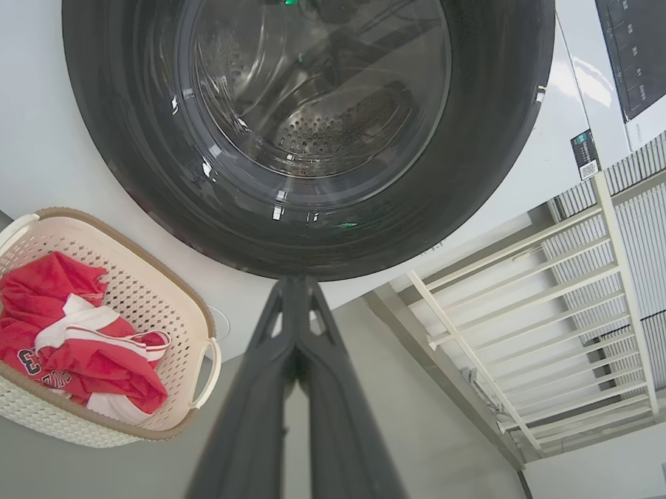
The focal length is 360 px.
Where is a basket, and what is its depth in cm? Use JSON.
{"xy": [150, 297], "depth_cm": 57.1}
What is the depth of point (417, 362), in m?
1.948
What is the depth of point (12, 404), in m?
0.362
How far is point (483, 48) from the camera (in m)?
0.350
